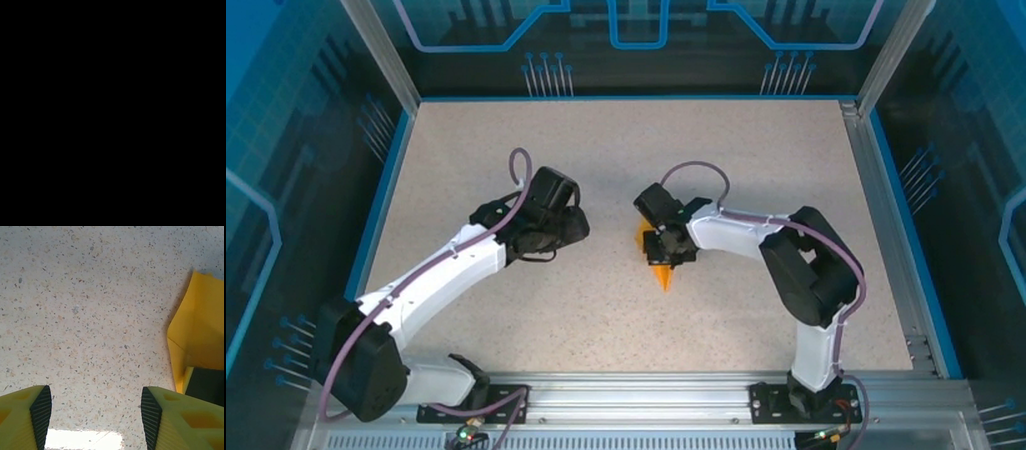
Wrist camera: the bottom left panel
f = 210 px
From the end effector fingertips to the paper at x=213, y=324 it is 0.234 m.
